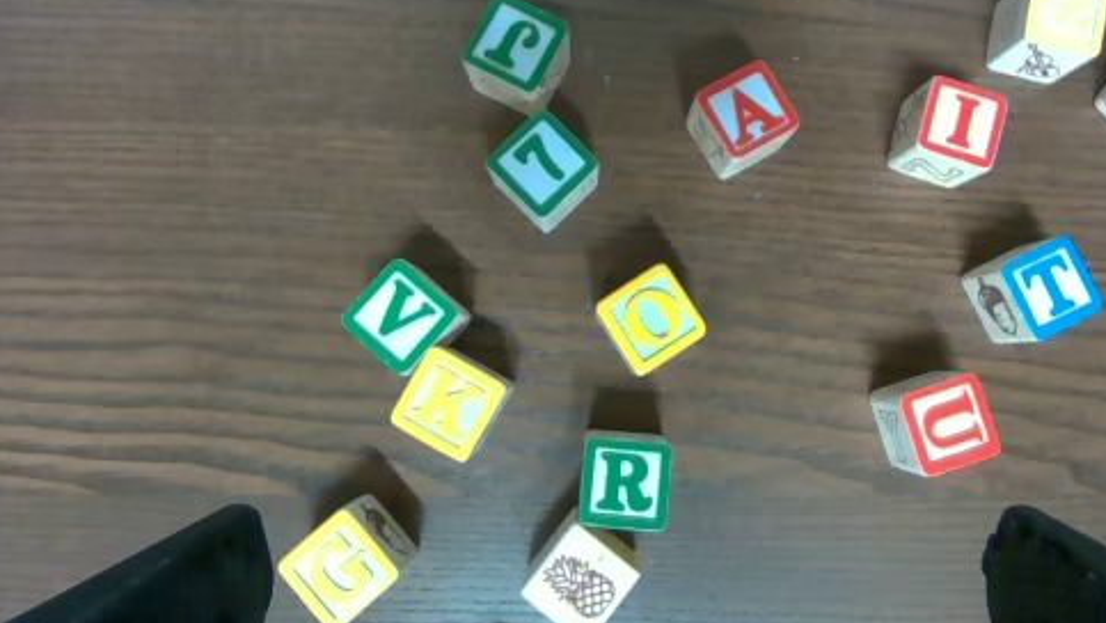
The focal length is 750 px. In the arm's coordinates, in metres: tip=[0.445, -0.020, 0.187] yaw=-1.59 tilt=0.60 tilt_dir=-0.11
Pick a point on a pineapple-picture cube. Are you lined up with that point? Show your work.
Pineapple-picture cube: at (587, 564)
Spot straight below the gripper: (587, 450)
Gap right in the picture ≈ 0.001 m
Gap up in the picture ≈ -0.038 m
Picture right, in the arm's axes = (cos(yaw), sin(yaw)) = (cos(-1.59), sin(-1.59)) = (-0.019, -1.000)
Picture up, in the arm's axes = (-sin(yaw), cos(yaw)) = (1.000, -0.019)
Move = gap right * picture right + gap up * picture up = 0.001 * (-0.019, -1.000) + (-0.038) * (1.000, -0.019) = (-0.038, 0.000) m
Goal = tip + move = (0.445, -0.020) + (-0.038, 0.000) = (0.407, -0.020) m
Distance to move = sqrt((-0.038)^2 + 0.000^2) = 0.038 m
Lined up (within 0.02 m)? 0.038 >= 0.02, so no
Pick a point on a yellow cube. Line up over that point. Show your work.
Yellow cube: at (649, 317)
Spot straight below the gripper: (587, 450)
Gap right in the picture ≈ 0.021 m
Gap up in the picture ≈ 0.046 m
Picture right, in the arm's axes = (cos(yaw), sin(yaw)) = (cos(-1.59), sin(-1.59)) = (-0.019, -1.000)
Picture up, in the arm's axes = (-sin(yaw), cos(yaw)) = (1.000, -0.019)
Move = gap right * picture right + gap up * picture up = 0.021 * (-0.019, -1.000) + 0.046 * (1.000, -0.019) = (0.046, -0.022) m
Goal = tip + move = (0.445, -0.020) + (0.046, -0.022) = (0.491, -0.042) m
Distance to move = sqrt(0.046^2 + (-0.022)^2) = 0.051 m
Lined up before the move (within 0.02 m)? 0.051 >= 0.02, so no
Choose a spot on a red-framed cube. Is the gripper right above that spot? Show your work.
Red-framed cube: at (740, 117)
Spot straight below the gripper: (587, 450)
Gap right in the picture ≈ 0.053 m
Gap up in the picture ≈ 0.119 m
Picture right, in the arm's axes = (cos(yaw), sin(yaw)) = (cos(-1.59), sin(-1.59)) = (-0.019, -1.000)
Picture up, in the arm's axes = (-sin(yaw), cos(yaw)) = (1.000, -0.019)
Move = gap right * picture right + gap up * picture up = 0.053 * (-0.019, -1.000) + 0.119 * (1.000, -0.019) = (0.118, -0.055) m
Goal = tip + move = (0.445, -0.020) + (0.118, -0.055) = (0.563, -0.075) m
Distance to move = sqrt(0.118^2 + (-0.055)^2) = 0.130 m
Lined up (within 0.02 m)? 0.130 >= 0.02, so no
